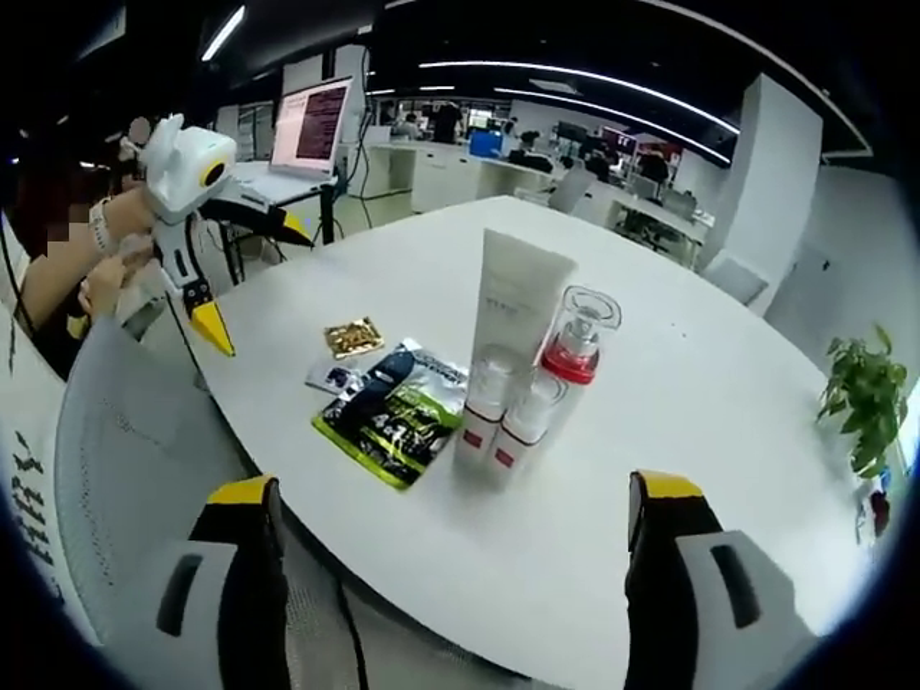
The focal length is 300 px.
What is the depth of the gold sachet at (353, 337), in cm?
38.2
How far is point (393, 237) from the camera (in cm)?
63.4
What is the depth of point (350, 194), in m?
3.317
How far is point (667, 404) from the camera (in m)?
0.336
